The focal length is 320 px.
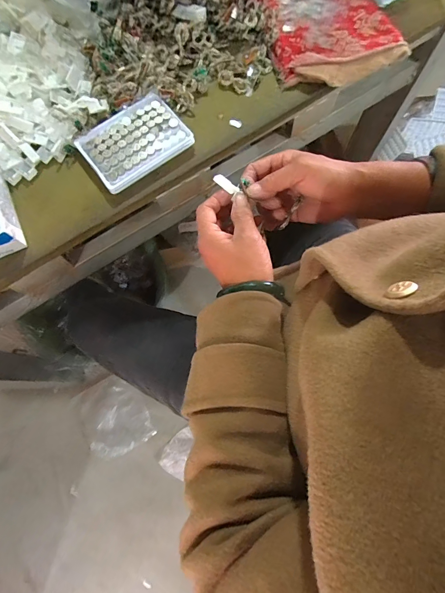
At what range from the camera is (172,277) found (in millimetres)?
1076

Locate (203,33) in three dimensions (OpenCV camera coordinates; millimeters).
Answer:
(-27, -365, 448)

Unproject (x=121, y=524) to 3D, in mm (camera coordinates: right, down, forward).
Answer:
(-293, 660, 938)

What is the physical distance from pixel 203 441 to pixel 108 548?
37.02 inches

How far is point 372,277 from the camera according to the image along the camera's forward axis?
0.676ft

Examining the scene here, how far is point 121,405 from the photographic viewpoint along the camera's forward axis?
97.5cm

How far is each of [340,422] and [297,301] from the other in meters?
0.146

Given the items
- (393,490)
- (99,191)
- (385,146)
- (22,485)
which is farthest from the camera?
(22,485)

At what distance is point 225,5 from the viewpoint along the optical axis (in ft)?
1.474

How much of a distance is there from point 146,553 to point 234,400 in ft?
3.100

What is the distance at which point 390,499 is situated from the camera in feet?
0.409

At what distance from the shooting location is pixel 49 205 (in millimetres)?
416

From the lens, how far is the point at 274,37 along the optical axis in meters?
0.451

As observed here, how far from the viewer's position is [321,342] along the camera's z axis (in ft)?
0.605

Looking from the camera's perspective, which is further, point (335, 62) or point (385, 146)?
point (385, 146)

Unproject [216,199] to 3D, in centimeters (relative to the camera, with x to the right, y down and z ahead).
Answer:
(-0.7, -10.5, 35.0)

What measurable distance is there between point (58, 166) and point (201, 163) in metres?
0.189

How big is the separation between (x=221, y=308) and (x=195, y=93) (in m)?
0.329

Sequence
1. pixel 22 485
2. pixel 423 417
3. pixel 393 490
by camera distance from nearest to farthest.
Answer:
pixel 393 490
pixel 423 417
pixel 22 485

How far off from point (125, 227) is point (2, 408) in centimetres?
90.1

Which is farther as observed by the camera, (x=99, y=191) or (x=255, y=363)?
(x=99, y=191)

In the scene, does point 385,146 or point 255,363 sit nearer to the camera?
point 255,363

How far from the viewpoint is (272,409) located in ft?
0.853
